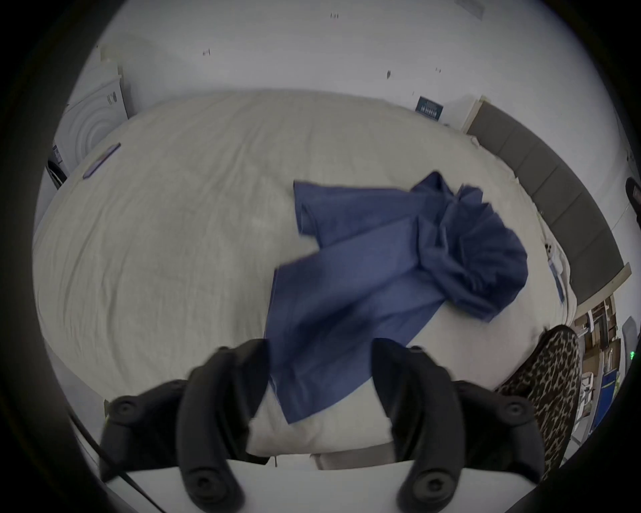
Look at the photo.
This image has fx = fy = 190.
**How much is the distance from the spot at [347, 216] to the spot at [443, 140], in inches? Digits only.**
25.7

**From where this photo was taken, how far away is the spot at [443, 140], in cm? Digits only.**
51.5

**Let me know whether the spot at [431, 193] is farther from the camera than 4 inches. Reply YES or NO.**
YES

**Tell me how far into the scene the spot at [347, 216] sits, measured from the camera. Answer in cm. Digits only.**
20.4

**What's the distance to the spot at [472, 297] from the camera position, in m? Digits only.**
0.168

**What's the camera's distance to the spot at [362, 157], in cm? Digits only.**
31.7

